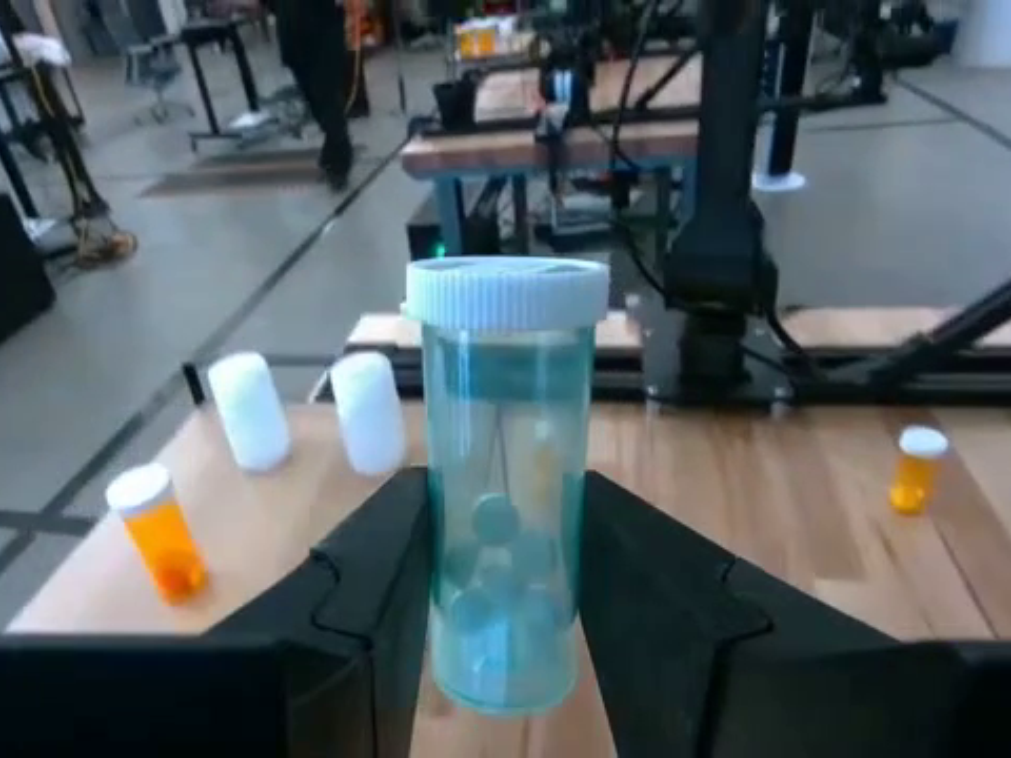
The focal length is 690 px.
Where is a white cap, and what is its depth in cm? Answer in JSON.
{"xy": [489, 293], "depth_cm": 8.4}
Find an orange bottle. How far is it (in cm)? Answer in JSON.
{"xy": [142, 502], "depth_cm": 28.2}
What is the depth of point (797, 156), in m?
3.61
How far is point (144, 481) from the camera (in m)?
0.29
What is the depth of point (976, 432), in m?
0.55
